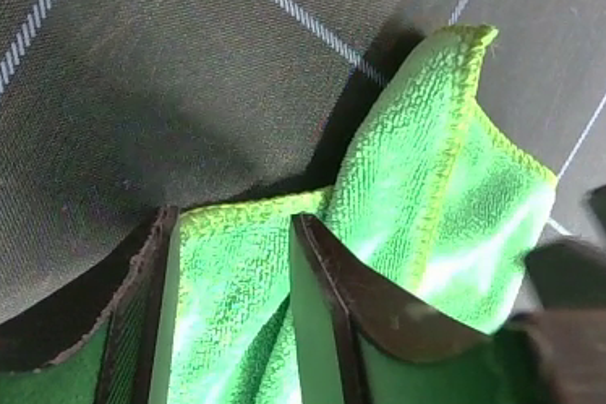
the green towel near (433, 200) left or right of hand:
right
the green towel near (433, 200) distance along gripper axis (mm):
15
